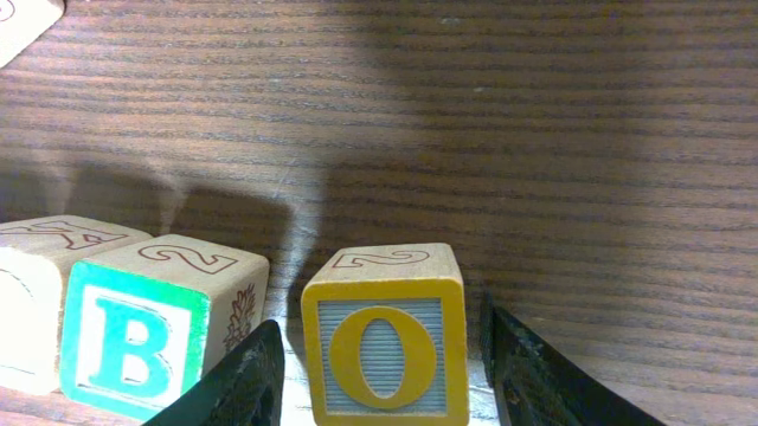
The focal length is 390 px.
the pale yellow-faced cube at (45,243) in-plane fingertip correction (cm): left: 7 / up: 3
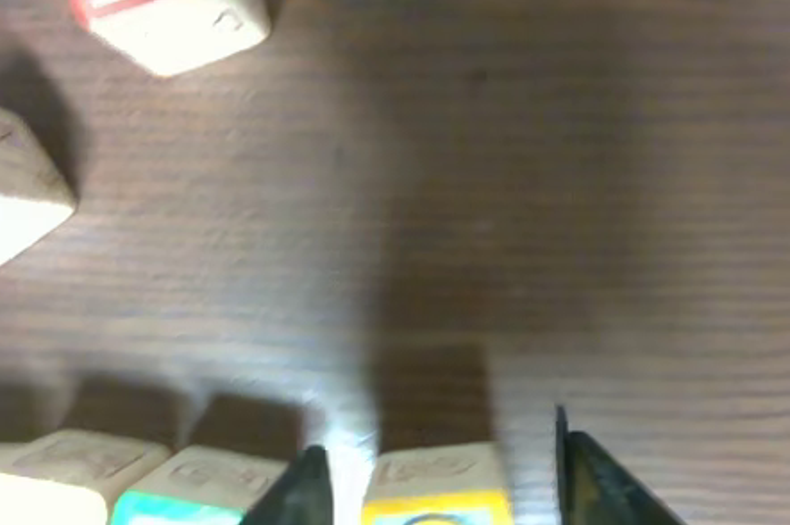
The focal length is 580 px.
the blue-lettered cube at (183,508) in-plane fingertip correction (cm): left: 5 / down: 2
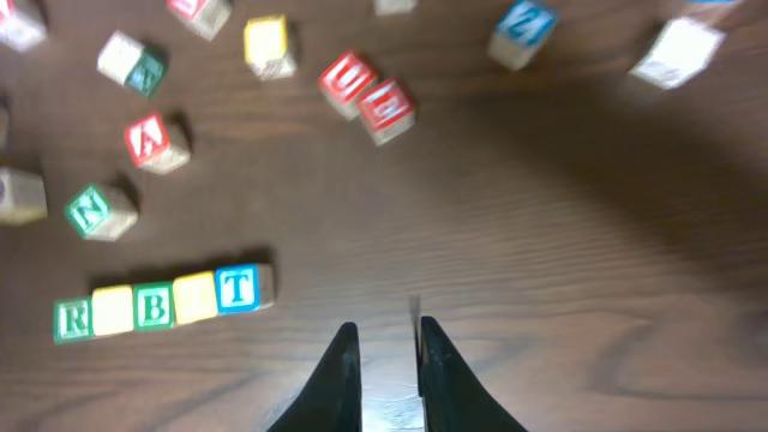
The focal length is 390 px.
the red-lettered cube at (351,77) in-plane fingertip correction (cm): left: 2 / up: 4
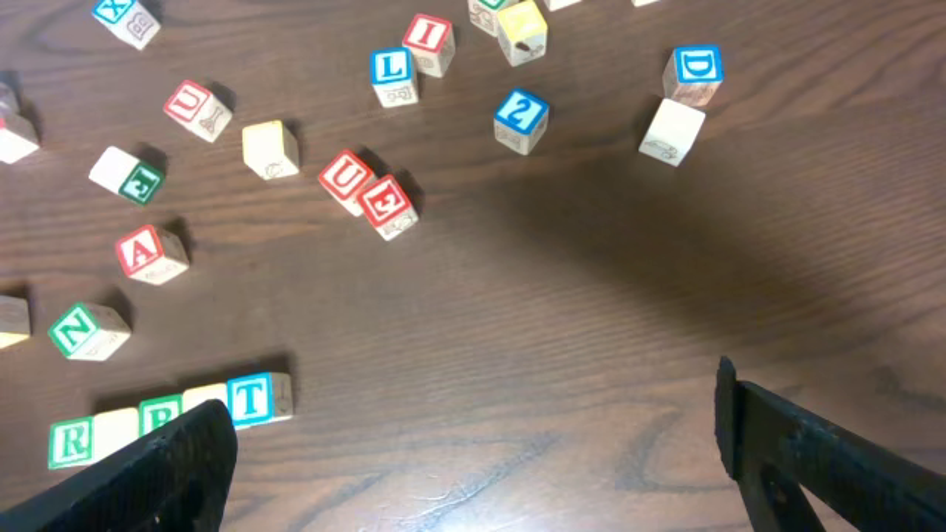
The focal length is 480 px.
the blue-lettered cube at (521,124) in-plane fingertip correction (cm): right: 3 / up: 2
